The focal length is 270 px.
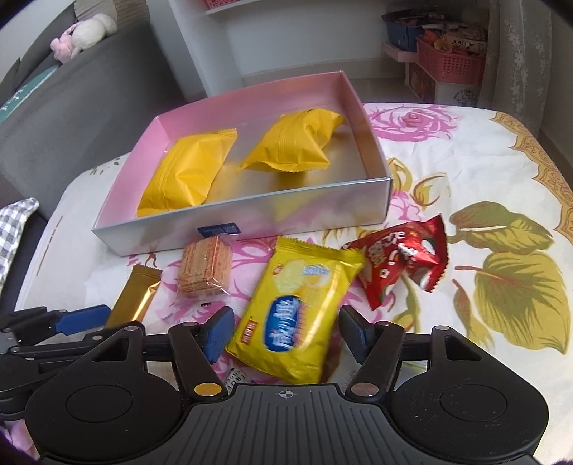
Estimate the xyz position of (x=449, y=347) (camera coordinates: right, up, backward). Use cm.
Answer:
(5.6, -3.5, -7.6)

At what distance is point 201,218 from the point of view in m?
0.183

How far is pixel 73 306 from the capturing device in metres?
0.215

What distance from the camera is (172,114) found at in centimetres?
29.7

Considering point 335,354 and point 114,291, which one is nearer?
point 335,354

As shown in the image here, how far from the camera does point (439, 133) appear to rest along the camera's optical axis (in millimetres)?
236

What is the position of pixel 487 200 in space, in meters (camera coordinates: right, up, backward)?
(0.173, 0.040, -0.181)

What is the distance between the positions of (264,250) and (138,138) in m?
0.740

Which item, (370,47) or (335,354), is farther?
(370,47)

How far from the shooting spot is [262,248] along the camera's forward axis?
0.656ft

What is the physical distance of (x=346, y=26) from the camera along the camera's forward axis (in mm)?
760

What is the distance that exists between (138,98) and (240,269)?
0.810 metres

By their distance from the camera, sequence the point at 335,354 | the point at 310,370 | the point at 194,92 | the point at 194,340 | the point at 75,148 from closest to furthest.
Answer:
the point at 194,340, the point at 310,370, the point at 335,354, the point at 75,148, the point at 194,92

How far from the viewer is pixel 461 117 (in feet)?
0.817

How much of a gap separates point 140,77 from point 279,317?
92.4 cm

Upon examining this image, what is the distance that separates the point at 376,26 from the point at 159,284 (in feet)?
3.759

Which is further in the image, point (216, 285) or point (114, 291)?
point (114, 291)

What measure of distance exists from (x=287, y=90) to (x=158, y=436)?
329 mm

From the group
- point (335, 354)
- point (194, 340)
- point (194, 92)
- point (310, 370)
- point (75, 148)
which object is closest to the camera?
point (194, 340)

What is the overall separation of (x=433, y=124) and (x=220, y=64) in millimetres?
776

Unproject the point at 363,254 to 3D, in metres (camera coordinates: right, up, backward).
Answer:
(0.047, -0.005, -0.160)

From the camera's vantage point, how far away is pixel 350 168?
0.743 ft

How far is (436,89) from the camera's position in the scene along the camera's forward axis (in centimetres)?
64.0
